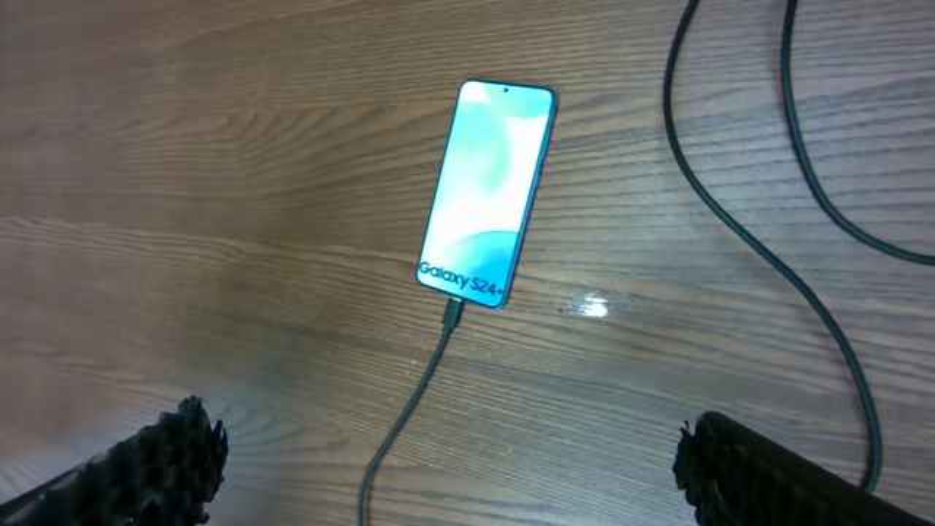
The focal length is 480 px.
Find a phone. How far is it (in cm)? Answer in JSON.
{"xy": [504, 110], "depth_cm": 33.4}
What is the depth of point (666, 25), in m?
0.299
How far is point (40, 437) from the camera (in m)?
0.607
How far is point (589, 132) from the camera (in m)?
0.319
